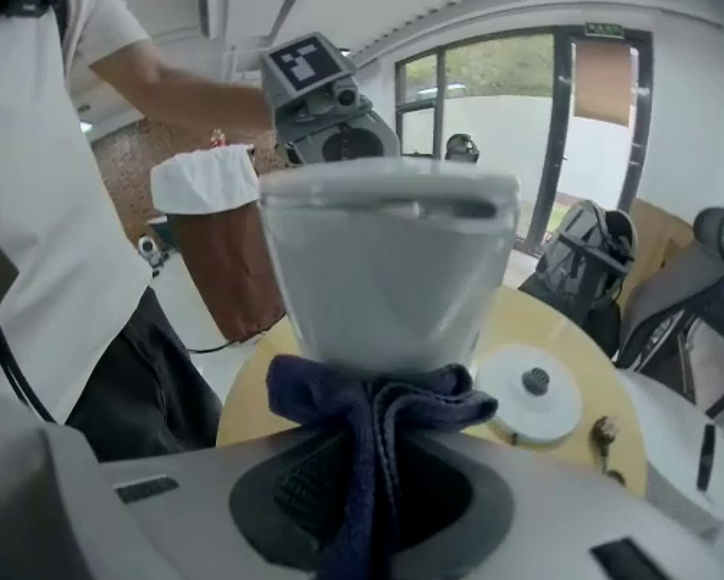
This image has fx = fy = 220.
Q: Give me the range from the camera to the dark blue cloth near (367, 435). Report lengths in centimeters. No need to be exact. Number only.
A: 8
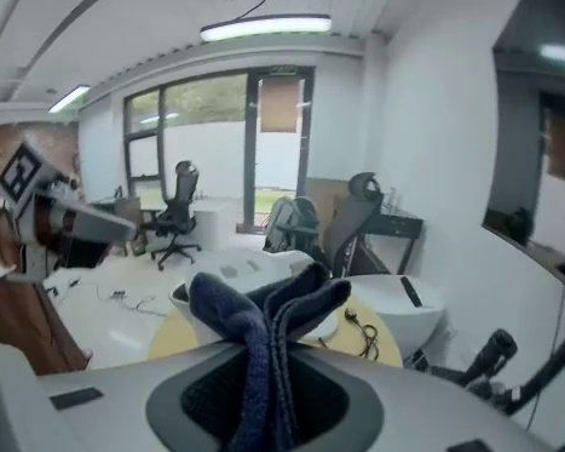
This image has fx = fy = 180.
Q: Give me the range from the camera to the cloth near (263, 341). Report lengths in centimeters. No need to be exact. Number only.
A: 8
